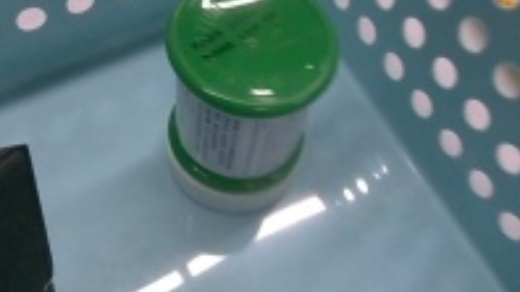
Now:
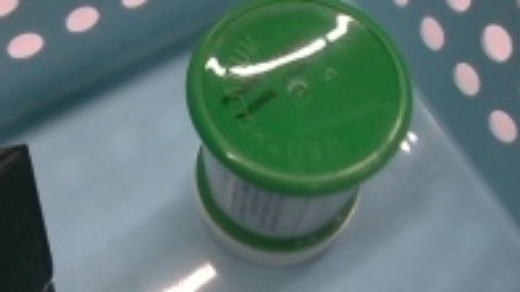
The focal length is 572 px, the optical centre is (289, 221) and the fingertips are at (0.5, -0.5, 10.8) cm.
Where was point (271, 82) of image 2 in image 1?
[231, 35]
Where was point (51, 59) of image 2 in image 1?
[51, 33]
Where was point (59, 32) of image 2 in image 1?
[60, 11]
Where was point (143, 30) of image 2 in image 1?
[128, 19]
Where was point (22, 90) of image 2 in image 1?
[25, 58]
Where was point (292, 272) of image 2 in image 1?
[248, 220]
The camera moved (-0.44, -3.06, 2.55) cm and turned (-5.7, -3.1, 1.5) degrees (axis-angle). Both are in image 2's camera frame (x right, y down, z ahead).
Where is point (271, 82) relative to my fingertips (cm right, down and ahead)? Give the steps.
Same point in image 1: (231, 35)
Lens distortion: small
With the camera's turn undone = (231, 35) rotated by (5.7, 3.1, -1.5) degrees = (255, -28)
Disparity in y = -28 - 82 = -110 px
Pixels from centre = -28 - 221 = -249 px
Depth = (focal length * move down - pixels from centre * move ahead) / disparity = (572 * (-3.06) - (-249) * 2.55) / (-110) = (-1750.32 - (-634.95)) / (-110) = -1115.37 / (-110) = 10.1 cm
Right of the camera = (x - centre x) * depth / focal length = (271 - 289) * 10.1 / 572 = -0.3 cm
Down from the camera = (y - centre y) * depth / focal length = (82 - 221) * 10.1 / 572 = -2.5 cm
From the fingertips = (right, down, depth) - fingertips = (-0.3, -2.5, 10.1) - (0.5, -0.5, 10.8) = (-0.8, -2.0, -0.7) cm
Between the fingers? no
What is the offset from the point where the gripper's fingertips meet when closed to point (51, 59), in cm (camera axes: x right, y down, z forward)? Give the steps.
Same point in image 1: (51, 33)
Lens distortion: small
With the camera's turn undone = (51, 33) rotated by (5.7, 3.1, -1.5) degrees = (73, -21)
Disparity in y = -21 - 59 = -80 px
Pixels from centre = -21 - 221 = -242 px
Depth = (focal length * move down - pixels from centre * move ahead) / disparity = (572 * (-3.06) - (-242) * 2.55) / (-80) = (-1750.32 - (-617.1)) / (-80) = -1133.22 / (-80) = 14.2 cm
Right of the camera = (x - centre x) * depth / focal length = (51 - 289) * 14.2 / 572 = -5.9 cm
Down from the camera = (y - centre y) * depth / focal length = (59 - 221) * 14.2 / 572 = -4.0 cm
From the fingertips = (right, down, depth) - fingertips = (-5.9, -4.0, 14.2) - (0.5, -0.5, 10.8) = (-6.4, -3.5, 3.4) cm
Between the fingers? no
